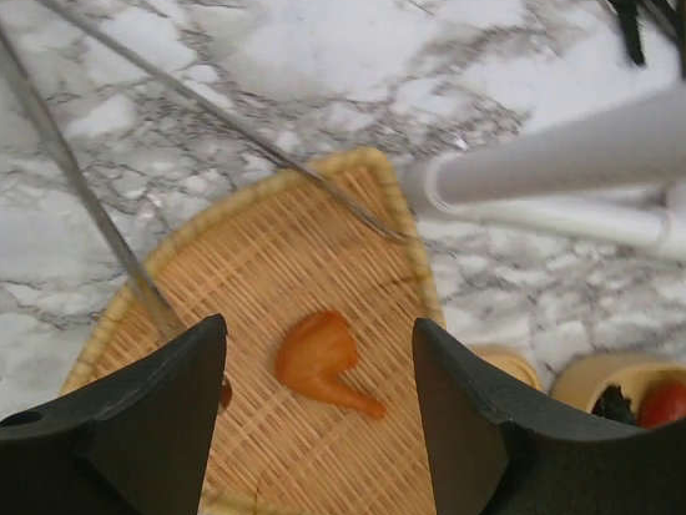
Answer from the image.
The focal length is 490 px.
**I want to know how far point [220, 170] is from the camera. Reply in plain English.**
Roughly 289 millimetres from the viewpoint.

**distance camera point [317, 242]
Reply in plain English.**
287 millimetres or so.

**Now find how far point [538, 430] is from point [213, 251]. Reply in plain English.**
Roughly 233 millimetres in a straight line.

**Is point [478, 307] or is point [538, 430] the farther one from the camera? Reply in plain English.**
point [478, 307]

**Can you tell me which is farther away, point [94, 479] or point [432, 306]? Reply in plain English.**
Probably point [432, 306].

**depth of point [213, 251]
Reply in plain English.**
It's roughly 274 millimetres from the lens.

